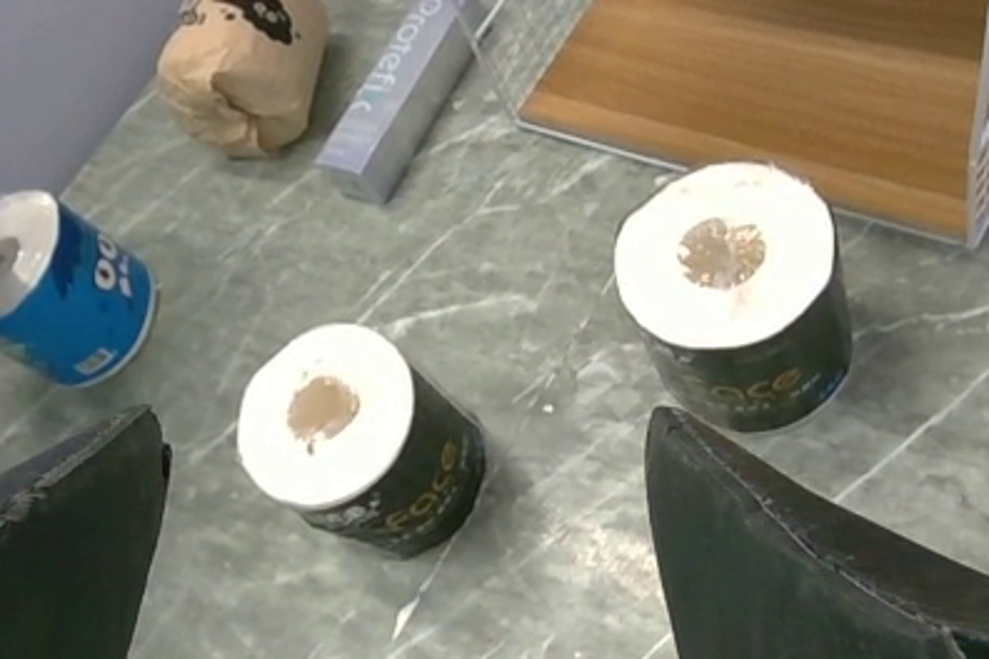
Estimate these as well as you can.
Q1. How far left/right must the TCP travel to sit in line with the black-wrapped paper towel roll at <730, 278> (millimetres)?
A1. Best guess: 135 millimetres right.

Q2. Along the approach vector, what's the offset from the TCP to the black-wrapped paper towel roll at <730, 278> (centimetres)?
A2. 21.1 centimetres.

